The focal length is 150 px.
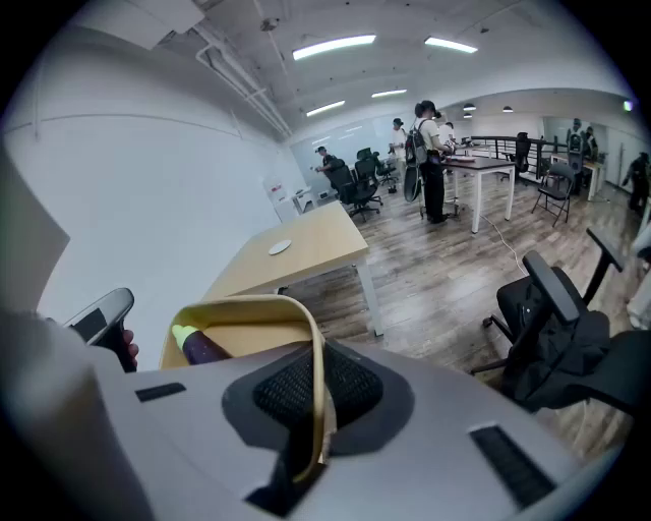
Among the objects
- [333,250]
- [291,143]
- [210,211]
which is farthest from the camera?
[291,143]

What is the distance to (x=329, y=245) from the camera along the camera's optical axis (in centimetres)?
68.7

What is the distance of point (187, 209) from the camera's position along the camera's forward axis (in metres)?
0.818

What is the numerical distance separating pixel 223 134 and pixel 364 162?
7.159ft

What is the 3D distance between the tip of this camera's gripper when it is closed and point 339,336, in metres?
1.089

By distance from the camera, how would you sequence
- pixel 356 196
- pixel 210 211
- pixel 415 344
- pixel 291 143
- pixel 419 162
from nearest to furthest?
pixel 415 344
pixel 210 211
pixel 419 162
pixel 356 196
pixel 291 143

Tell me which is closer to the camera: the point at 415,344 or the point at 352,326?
the point at 415,344

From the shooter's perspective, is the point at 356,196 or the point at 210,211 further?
the point at 356,196

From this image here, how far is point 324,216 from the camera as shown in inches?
42.41

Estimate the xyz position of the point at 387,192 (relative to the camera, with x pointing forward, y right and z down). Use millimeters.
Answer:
(3479, 1516, -1736)

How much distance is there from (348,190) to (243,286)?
2.316 meters

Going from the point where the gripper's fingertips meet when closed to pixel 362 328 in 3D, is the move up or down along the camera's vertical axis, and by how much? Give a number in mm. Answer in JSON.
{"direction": "down", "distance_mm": 427}

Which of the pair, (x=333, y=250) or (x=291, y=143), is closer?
(x=333, y=250)

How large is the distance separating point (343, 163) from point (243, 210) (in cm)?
190.8

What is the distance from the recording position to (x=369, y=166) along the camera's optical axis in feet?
7.888

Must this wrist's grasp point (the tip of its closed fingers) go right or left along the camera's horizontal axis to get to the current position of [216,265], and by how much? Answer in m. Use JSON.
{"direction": "left", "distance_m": 0.786}

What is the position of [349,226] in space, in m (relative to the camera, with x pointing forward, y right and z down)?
(0.771, 0.120, -0.186)

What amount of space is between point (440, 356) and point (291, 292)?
148.4cm

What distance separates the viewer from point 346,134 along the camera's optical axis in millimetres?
3995

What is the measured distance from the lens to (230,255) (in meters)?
1.146

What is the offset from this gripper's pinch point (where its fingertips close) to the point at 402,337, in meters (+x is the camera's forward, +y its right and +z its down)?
(0.780, 0.505, 0.435)

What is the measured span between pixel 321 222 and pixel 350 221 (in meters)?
0.237

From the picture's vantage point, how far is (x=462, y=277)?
1015 millimetres

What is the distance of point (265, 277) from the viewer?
67.3 cm

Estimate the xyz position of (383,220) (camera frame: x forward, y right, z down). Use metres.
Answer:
(2.325, 0.928, -0.678)

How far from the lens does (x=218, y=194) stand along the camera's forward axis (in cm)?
116.5

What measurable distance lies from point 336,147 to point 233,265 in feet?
16.364
